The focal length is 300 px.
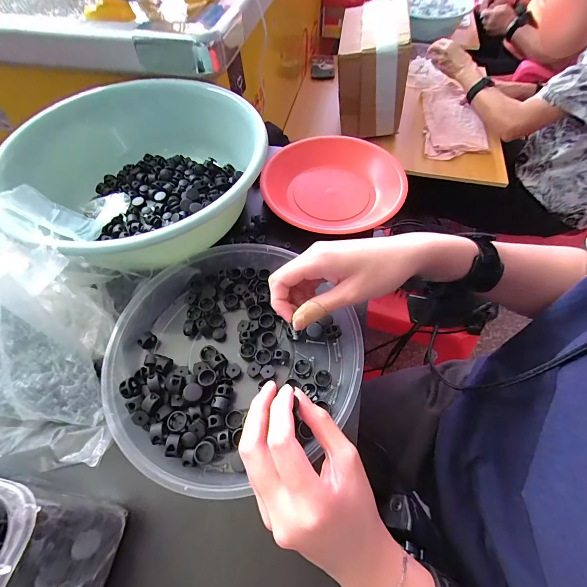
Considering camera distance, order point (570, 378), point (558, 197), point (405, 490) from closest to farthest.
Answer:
point (570, 378), point (405, 490), point (558, 197)

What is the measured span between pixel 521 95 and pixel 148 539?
4.246ft

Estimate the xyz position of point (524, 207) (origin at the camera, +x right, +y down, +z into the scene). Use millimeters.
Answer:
(702, -262, 912)

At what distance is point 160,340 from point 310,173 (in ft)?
1.036

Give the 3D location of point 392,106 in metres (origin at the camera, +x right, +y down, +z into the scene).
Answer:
(0.252, -0.476, 0.766)

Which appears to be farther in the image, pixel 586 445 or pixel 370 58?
pixel 370 58

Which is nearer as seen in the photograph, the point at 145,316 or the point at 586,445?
the point at 586,445

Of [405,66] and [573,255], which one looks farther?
[405,66]

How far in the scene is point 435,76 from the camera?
1.009m

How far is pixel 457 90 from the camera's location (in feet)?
3.292

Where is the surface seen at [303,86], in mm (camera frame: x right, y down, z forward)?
(38, -767, 1115)

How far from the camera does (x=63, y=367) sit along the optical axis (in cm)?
26.8

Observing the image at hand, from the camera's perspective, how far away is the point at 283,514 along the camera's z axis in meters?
0.171

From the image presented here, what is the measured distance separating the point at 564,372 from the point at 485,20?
1603 millimetres

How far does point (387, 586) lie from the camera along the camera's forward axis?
0.197 metres

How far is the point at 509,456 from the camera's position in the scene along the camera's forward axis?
292 mm

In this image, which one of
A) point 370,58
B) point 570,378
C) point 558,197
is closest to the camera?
point 570,378

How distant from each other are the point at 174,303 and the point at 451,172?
79.1 centimetres

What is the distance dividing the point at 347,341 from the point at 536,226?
98.0 centimetres

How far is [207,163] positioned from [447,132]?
76.1 centimetres

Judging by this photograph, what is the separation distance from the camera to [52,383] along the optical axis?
0.260 metres

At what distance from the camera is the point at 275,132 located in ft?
2.446

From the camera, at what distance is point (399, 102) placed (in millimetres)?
767
